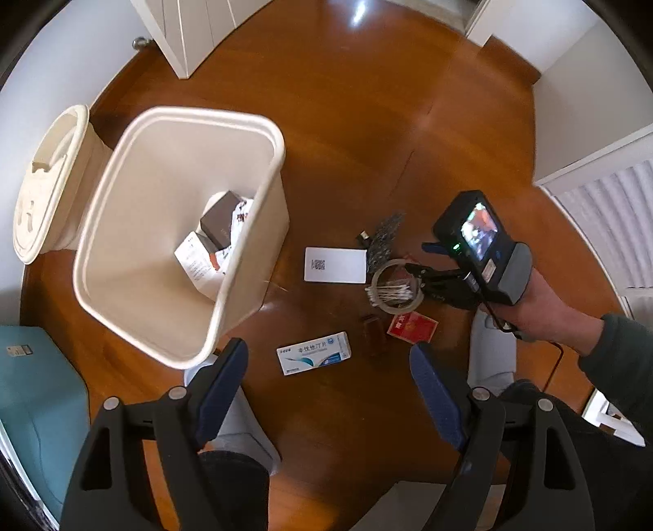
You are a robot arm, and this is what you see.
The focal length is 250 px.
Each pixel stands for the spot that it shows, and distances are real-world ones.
What distance is there between the spot at pixel [157, 213] and the spot at pixel [428, 236]? Spell it out.
=> Forty-eight centimetres.
I want to know how far the spot at pixel [216, 395] is from the spot at pixel [263, 441]. Spell it out.
=> Forty-five centimetres.
does the spot at pixel [157, 213] sit further than 57 centimetres away from the lens
Reply YES or NO.
=> NO.
Quick one: depth of the spot at pixel [428, 236]? Spell it out.
=> Forty-seven centimetres.
Hey, which is nearer the camera, the spot at pixel [368, 176] or the spot at pixel [216, 395]?
=> The spot at pixel [216, 395].
Is the spot at pixel [461, 322] less than 30 centimetres from the camera? Reply YES or NO.
=> NO.
